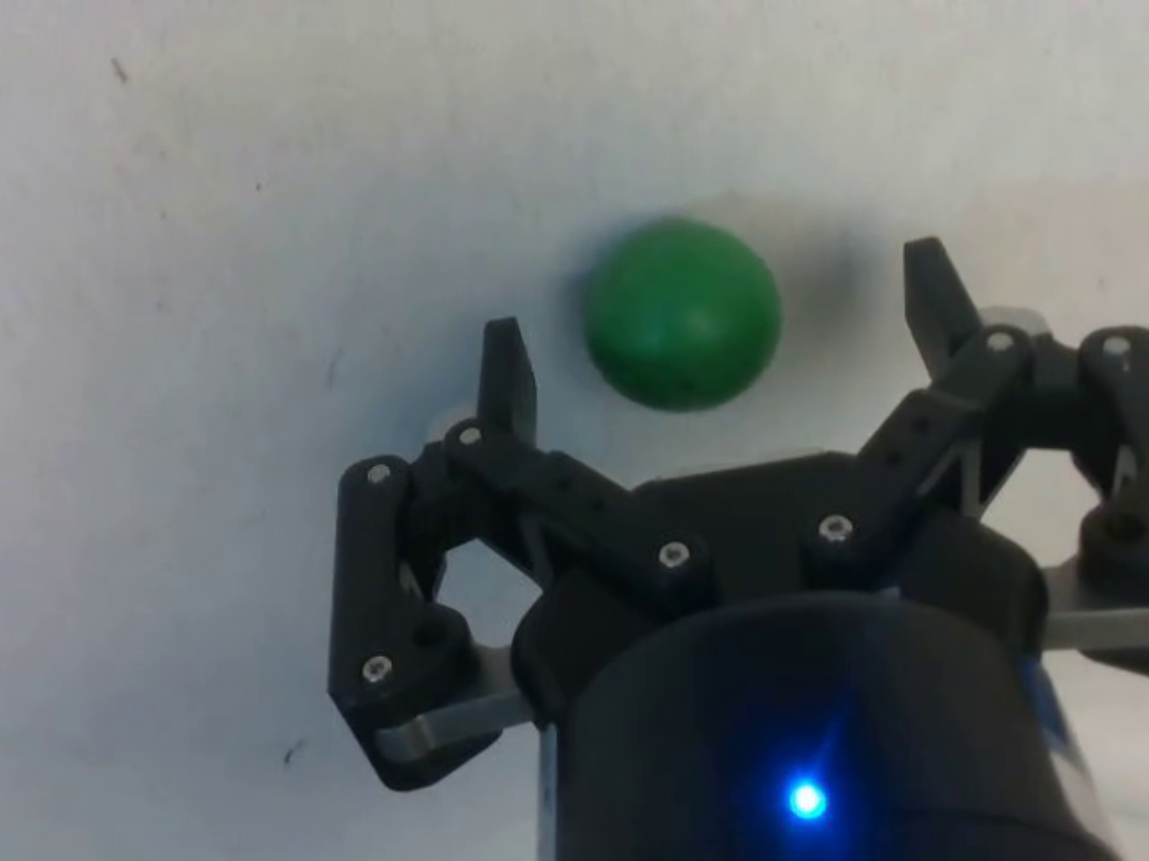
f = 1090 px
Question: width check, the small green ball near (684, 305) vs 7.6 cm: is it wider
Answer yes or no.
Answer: no

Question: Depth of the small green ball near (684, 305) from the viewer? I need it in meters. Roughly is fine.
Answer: 0.23 m

